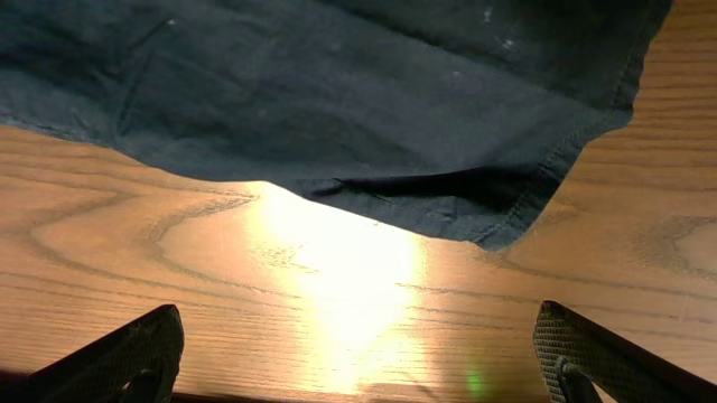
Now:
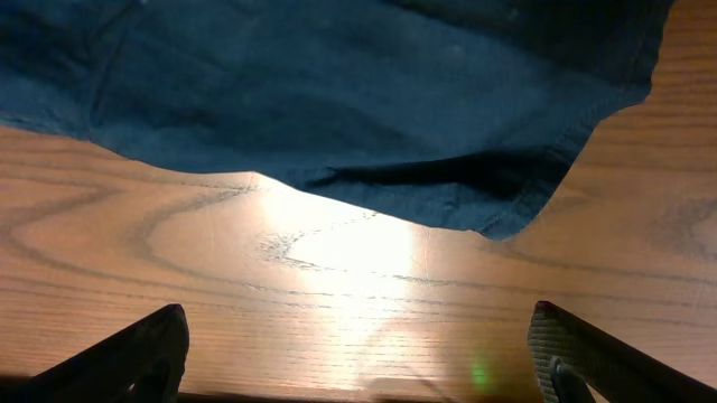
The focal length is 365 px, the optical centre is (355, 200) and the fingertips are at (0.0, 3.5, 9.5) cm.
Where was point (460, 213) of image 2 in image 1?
[457, 224]
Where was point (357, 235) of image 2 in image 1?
[360, 243]
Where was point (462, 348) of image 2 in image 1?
[458, 355]
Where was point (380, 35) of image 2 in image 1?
[386, 58]
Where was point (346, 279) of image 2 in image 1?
[349, 285]
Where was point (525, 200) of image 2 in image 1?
[518, 214]
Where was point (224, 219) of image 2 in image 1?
[235, 225]
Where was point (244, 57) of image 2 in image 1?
[261, 75]
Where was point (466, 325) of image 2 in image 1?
[462, 332]
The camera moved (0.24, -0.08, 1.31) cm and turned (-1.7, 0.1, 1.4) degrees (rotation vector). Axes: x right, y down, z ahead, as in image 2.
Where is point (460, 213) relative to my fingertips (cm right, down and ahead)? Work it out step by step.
In image 1: (457, 224)
Lens distortion: small
With the camera's turn undone = (457, 224) rotated by (1.7, -0.1, -1.4) degrees = (457, 211)
Shift in x = 457 - 460 = -3 px, too small to triangulate
Estimated depth ≈ 20.4 cm
Right of the camera = (x - centre x) × depth / focal length = (460 - 355) × 20.4 / 365 = 5.9 cm
Down from the camera = (y - centre y) × depth / focal length = (213 - 200) × 20.4 / 365 = 0.7 cm
Offset = (right, down, depth) - fingertips = (5.9, 0.7, 20.4) - (0.0, 3.5, 9.5) = (5.9, -2.8, 10.9) cm
Is that point where the fingertips would close? no
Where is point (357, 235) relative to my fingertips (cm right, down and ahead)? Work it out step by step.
In image 1: (360, 243)
Lens distortion: small
With the camera's turn undone = (360, 243) rotated by (1.7, -0.1, -1.4) degrees = (360, 232)
Shift in x = 360 - 357 = 3 px, too small to triangulate
Estimated depth ≈ 22.6 cm
Right of the camera = (x - centre x) × depth / focal length = (357 - 355) × 22.6 / 365 = 0.1 cm
Down from the camera = (y - centre y) × depth / focal length = (235 - 200) × 22.6 / 365 = 2.2 cm
Offset = (right, down, depth) - fingertips = (0.1, 2.2, 22.6) - (0.0, 3.5, 9.5) = (0.1, -1.3, 13.1) cm
Is that point where the fingertips would close? no
